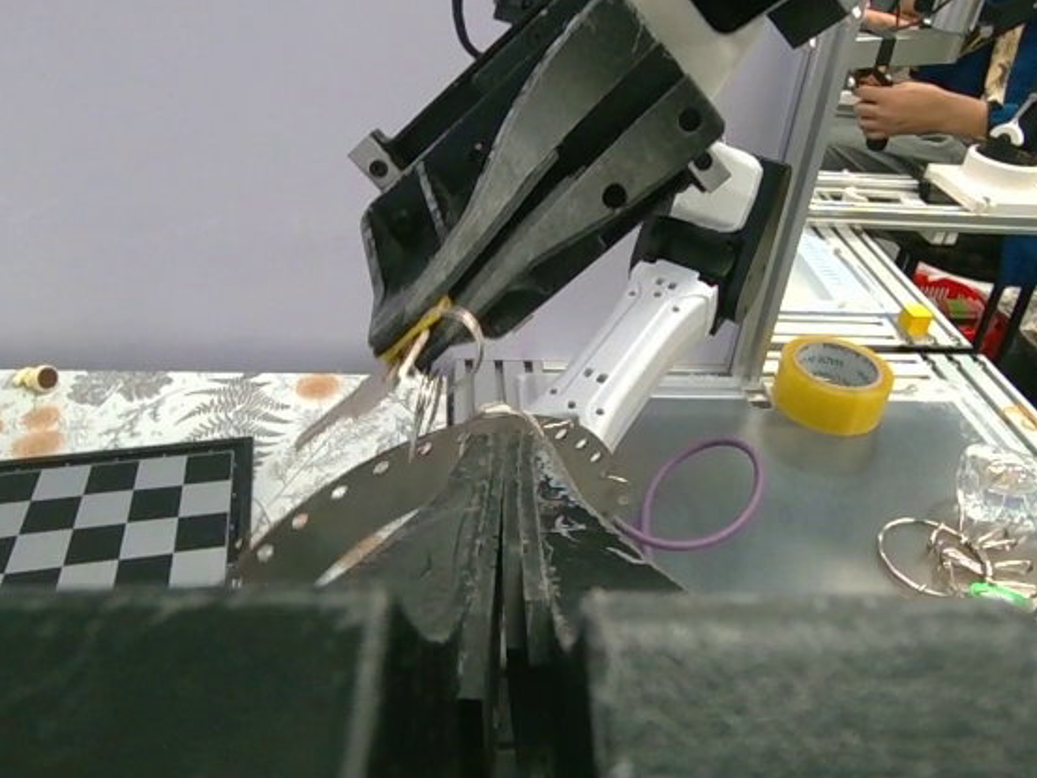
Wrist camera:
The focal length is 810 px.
From the camera's view, a person staring at the tape roll seen at (x=835, y=375) hears 'look at the yellow tag seen at (x=432, y=315)'. Which way do they turn, left or right?
Answer:
Left
If you cut the photo vertically between the tape roll seen at (x=835, y=375) and the yellow tag seen at (x=432, y=315), would the yellow tag seen at (x=432, y=315) be on the right-hand piece?
Answer:
No
Would cropping away the left half of this picture keep the part of the chessboard seen at (x=128, y=516) in view?
Answer:
No
